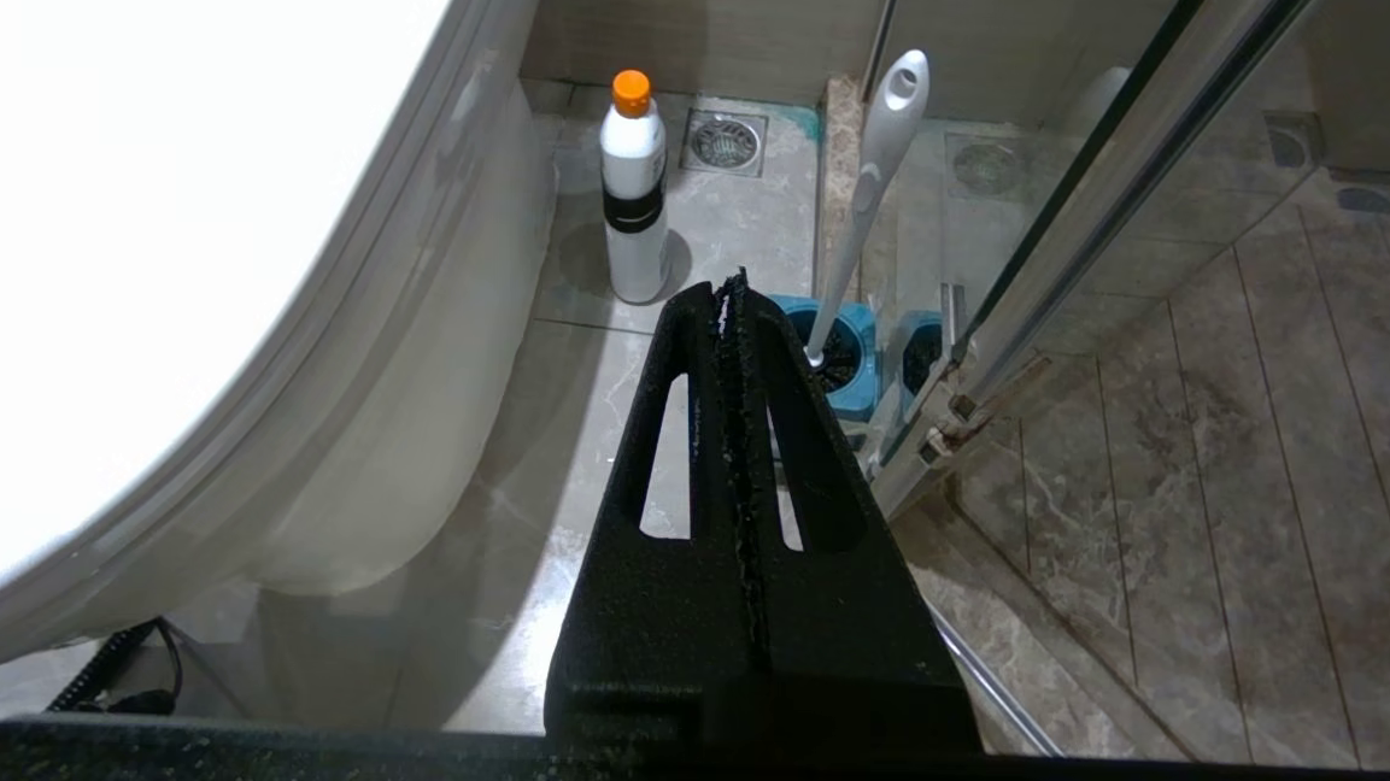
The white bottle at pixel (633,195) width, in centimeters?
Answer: ~5.5 cm
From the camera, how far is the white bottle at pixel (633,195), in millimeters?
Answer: ~680 mm
